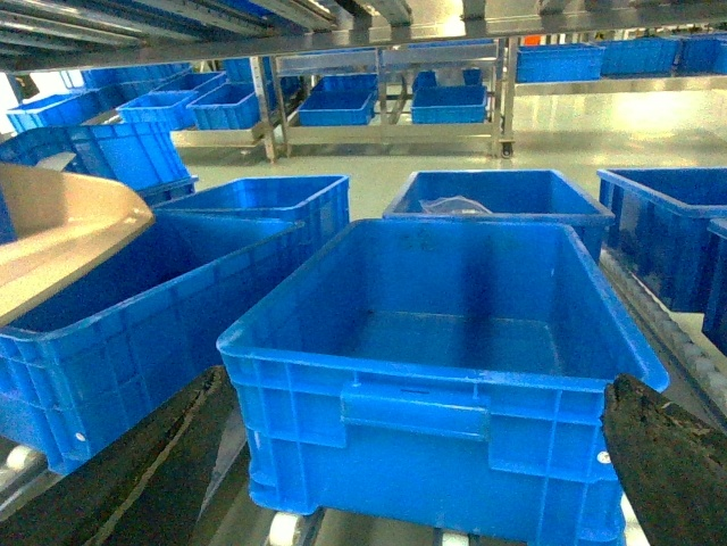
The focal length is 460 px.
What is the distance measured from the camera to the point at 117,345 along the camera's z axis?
43.3cm

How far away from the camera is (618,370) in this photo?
34.6 centimetres

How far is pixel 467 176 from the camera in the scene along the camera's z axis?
106.5cm

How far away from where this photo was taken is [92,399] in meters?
0.424

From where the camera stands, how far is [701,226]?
65.3cm

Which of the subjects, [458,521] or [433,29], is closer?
[458,521]

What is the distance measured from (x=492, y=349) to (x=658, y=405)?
57.6 cm

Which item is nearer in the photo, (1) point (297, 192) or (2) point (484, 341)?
(2) point (484, 341)

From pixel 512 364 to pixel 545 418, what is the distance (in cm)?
32.1

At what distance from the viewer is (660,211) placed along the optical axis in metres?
0.745

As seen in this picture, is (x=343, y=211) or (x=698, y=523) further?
(x=343, y=211)

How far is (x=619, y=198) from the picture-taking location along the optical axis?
0.933 metres

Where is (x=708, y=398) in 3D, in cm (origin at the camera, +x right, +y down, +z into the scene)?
(41.0, 14.2, 54.7)

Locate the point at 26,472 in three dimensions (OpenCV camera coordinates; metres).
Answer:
(-0.367, 0.203, 0.482)

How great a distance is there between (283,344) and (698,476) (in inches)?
16.20

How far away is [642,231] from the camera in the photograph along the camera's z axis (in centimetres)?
83.1

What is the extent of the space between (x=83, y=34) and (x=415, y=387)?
1.025 m
